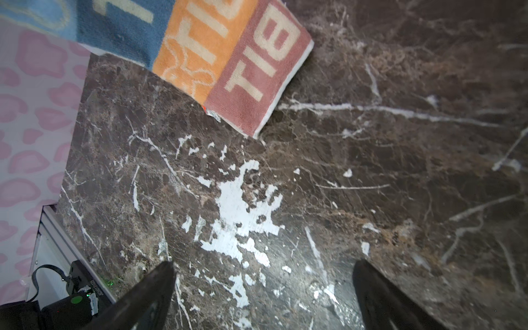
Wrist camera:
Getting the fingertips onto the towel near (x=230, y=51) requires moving 30 millimeters left, 100 millimeters up and 151 millimeters forward.
